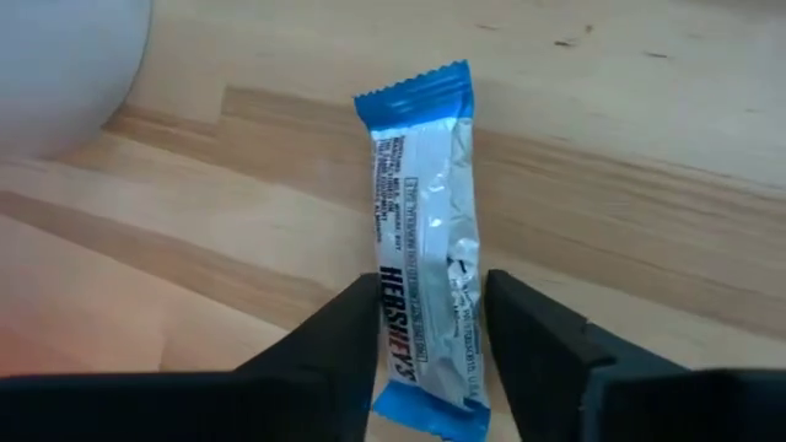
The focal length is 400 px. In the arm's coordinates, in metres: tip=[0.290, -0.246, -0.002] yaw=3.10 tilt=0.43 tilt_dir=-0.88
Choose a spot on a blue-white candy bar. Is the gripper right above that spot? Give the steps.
Blue-white candy bar: at (421, 246)
Spot straight below the gripper: (439, 288)
Error right in the picture ≈ -0.001 m
Error up in the picture ≈ 0.013 m
Picture right, in the arm's axes = (cos(yaw), sin(yaw)) = (cos(3.10), sin(3.10)) = (-0.999, 0.042)
Picture up, in the arm's axes = (-sin(yaw), cos(yaw)) = (-0.042, -0.999)
Move = error right * picture right + error up * picture up = -0.001 * (-0.999, 0.042) + 0.013 * (-0.042, -0.999) = (0.000, -0.013) m
Target = tip + move = (0.290, -0.246) + (0.000, -0.013) = (0.290, -0.259) m
Distance to move = sqrt(0.000^2 + (-0.013)^2) = 0.013 m
Lined up (within 0.02 m)? 0.013 < 0.02, so yes
